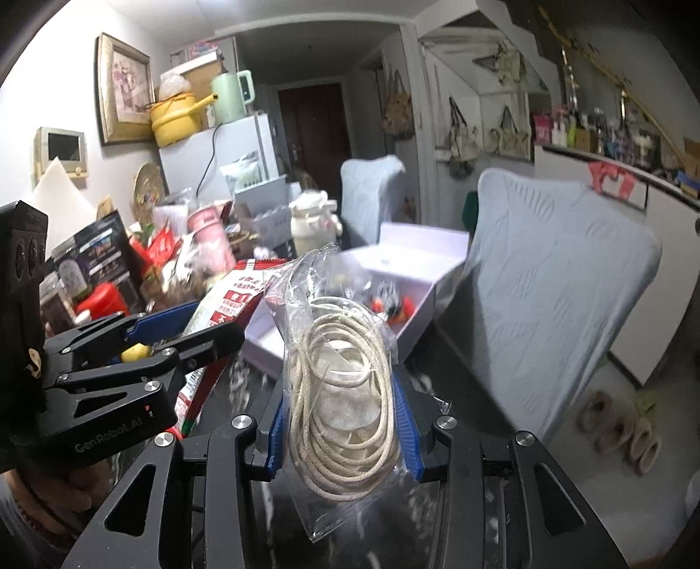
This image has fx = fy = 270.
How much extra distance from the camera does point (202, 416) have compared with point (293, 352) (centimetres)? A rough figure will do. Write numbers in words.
Nineteen centimetres.
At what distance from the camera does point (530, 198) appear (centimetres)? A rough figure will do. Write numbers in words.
Forty-four centimetres.
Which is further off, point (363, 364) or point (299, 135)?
Point (299, 135).
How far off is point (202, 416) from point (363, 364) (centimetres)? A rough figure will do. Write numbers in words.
Thirty centimetres.
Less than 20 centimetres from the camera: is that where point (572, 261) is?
No.
